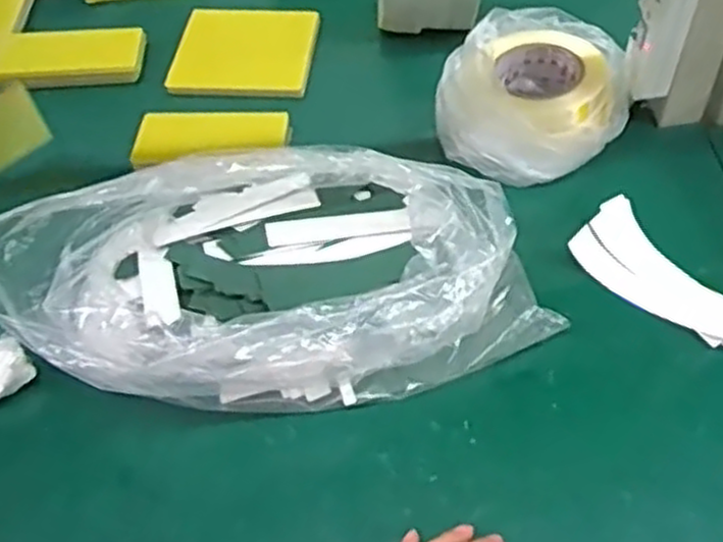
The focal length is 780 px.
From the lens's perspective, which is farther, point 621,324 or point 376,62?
point 376,62

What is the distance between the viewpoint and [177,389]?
54.0cm

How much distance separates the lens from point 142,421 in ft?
1.892

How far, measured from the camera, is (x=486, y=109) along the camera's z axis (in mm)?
685

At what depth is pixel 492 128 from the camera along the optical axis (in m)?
0.687

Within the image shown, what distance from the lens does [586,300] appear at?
615 mm

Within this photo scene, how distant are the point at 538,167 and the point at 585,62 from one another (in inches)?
4.37

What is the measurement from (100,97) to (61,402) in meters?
0.345

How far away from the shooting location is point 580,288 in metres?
0.619

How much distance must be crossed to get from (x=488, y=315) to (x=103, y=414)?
11.58 inches

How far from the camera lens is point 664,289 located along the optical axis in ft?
2.008

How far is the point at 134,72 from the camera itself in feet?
2.712

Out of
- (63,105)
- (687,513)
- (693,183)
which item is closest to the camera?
(687,513)

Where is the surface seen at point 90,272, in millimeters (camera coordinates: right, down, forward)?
(-195, 1, 577)

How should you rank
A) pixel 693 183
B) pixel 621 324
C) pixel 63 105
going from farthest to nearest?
pixel 63 105
pixel 693 183
pixel 621 324

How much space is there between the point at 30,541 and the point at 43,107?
1.390ft

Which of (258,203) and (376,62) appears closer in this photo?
(258,203)

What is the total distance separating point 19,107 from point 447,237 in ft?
1.318

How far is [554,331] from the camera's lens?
602 mm

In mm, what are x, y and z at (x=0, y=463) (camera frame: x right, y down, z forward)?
(-257, 137, 579)

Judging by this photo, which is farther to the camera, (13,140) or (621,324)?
(13,140)

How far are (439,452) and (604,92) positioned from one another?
36.3 cm

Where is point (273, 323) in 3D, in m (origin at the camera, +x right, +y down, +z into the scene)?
(-0.059, 0.035, 0.536)
